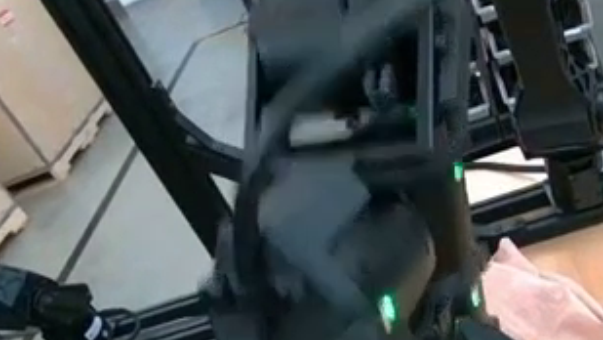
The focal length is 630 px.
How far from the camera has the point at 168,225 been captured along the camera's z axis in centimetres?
292.8

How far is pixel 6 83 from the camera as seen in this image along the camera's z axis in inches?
146.38

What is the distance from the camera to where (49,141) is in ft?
12.80

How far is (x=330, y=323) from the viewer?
0.581 feet

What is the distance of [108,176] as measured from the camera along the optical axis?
12.242 feet

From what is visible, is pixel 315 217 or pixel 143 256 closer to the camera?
pixel 315 217

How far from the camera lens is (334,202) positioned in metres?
0.20

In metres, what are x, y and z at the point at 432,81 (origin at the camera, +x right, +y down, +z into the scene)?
(0.044, -0.029, 0.211)

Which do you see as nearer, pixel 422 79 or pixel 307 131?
pixel 422 79

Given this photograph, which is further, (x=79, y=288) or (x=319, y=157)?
(x=79, y=288)

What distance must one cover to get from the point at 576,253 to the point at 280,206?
495 millimetres

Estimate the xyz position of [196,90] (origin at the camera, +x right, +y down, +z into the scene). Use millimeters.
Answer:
(-672, -502, 4249)

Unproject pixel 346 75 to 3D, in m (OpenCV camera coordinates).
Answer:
(0.016, -0.033, 0.227)

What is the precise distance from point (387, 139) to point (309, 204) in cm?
4.1

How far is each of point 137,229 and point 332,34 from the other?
9.601 ft

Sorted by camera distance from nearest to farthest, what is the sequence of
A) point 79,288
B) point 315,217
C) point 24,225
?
point 315,217 < point 79,288 < point 24,225

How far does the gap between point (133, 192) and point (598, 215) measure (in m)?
3.02

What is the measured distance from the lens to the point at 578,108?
21.06 inches

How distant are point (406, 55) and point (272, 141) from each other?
0.189ft

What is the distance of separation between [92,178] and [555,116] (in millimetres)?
3589

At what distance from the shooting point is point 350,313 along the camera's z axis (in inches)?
6.86

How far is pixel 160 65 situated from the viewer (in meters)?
5.08

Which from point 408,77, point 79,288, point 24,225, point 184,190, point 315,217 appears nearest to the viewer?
point 315,217
